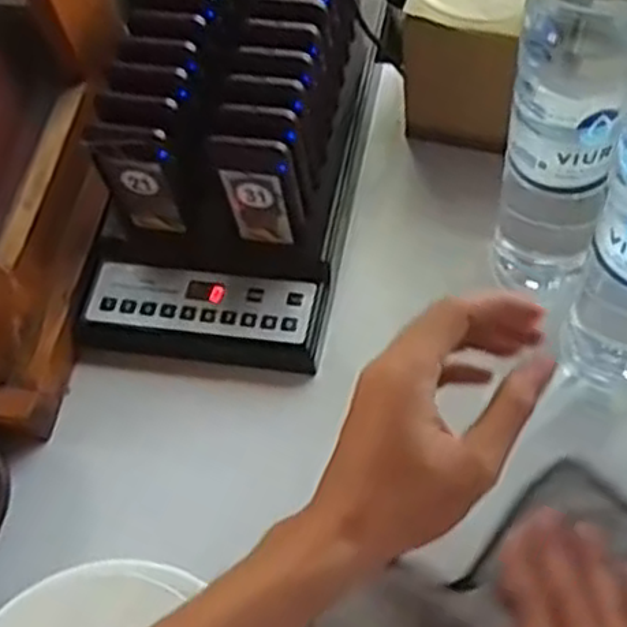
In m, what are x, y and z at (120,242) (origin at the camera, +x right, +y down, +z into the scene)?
(-0.117, -0.041, 0.568)

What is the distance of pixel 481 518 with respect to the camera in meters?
0.46

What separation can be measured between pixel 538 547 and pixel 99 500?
251 millimetres

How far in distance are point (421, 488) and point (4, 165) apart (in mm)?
349

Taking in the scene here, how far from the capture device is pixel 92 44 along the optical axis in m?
0.59

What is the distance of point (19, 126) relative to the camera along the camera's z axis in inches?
22.62

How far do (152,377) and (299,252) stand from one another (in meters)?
0.12

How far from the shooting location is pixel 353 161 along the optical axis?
601 millimetres

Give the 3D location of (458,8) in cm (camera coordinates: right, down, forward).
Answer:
(8.8, -17.9, 53.5)

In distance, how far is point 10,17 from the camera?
55.8 cm

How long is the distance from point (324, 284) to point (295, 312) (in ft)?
0.08

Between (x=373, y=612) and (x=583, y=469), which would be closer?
(x=373, y=612)

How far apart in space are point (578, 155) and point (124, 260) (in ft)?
0.94

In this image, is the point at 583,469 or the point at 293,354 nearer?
the point at 583,469

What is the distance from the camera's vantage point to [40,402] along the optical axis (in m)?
0.51

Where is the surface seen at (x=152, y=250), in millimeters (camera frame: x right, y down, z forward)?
(-98, -37, 564)

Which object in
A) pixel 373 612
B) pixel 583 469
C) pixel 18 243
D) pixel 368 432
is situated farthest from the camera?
pixel 18 243

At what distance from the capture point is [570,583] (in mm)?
423

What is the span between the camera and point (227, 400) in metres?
0.53

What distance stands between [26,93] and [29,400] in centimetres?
19.6

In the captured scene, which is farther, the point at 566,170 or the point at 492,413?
the point at 566,170

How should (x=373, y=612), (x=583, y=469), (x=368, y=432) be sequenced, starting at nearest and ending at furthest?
(x=368, y=432) < (x=373, y=612) < (x=583, y=469)

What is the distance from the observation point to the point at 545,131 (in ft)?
1.43
